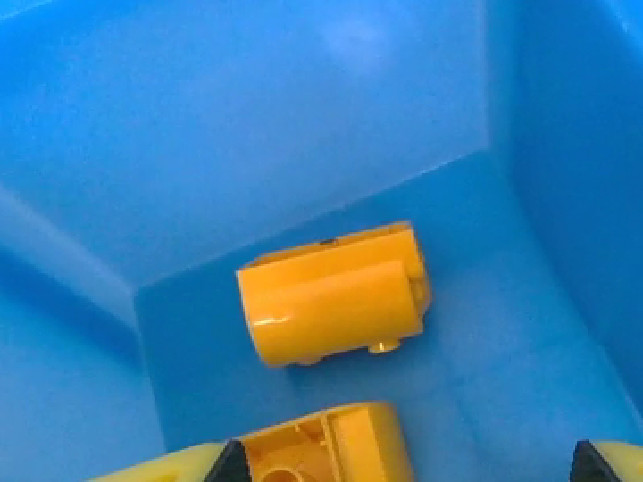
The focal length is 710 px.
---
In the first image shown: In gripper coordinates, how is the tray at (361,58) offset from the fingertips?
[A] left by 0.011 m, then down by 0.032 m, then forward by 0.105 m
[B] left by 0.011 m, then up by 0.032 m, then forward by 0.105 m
[B] left by 0.011 m, then up by 0.032 m, then forward by 0.105 m
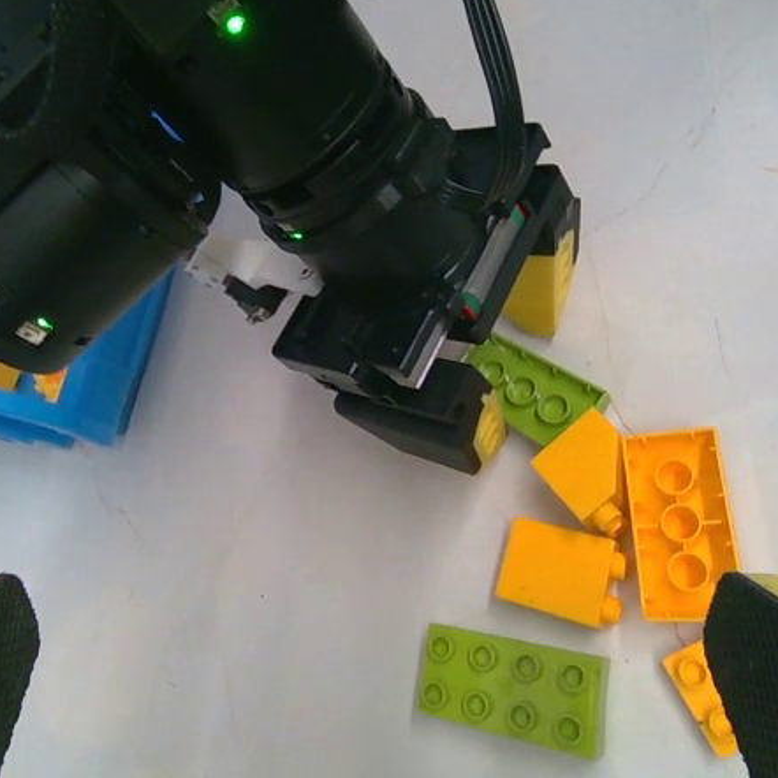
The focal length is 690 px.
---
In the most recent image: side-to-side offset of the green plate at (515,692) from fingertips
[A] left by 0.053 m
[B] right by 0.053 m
[B] right by 0.053 m
